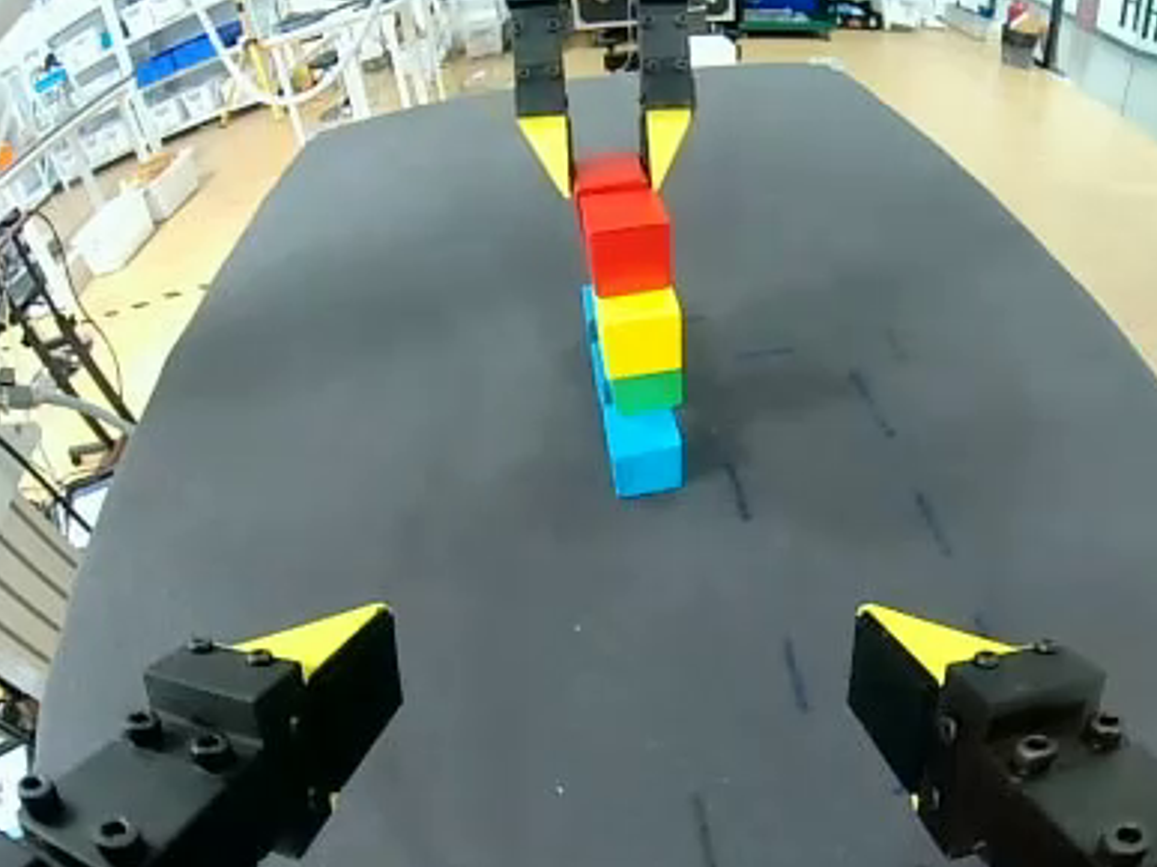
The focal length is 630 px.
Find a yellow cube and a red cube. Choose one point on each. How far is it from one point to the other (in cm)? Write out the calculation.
Yellow cube: at (638, 324), depth ≈ 23.4 cm
Red cube: at (623, 222), depth ≈ 22.1 cm
Offset across the image ≈ 3.6 cm
Depth offset = 23.4 − 22.1 = 1.3 cm
Straight-line distance = √(offset across the image² + depth offset²) = √(3.6² + 1.3²) = 3.8 cm
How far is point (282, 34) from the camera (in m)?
1.57
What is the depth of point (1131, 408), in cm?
29.5
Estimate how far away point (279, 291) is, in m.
0.42
